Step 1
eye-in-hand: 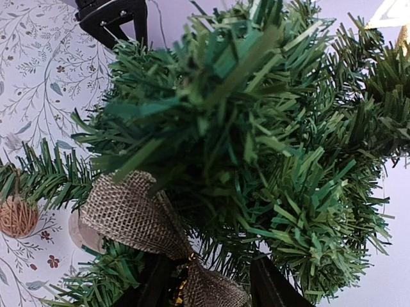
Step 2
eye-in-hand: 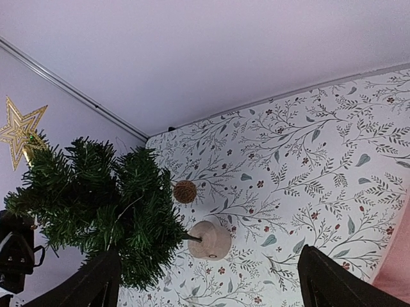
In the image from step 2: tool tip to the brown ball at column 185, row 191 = 39.3 cm
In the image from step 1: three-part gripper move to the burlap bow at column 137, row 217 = 2.6 cm to the left, 3.4 cm up, 0.5 cm back
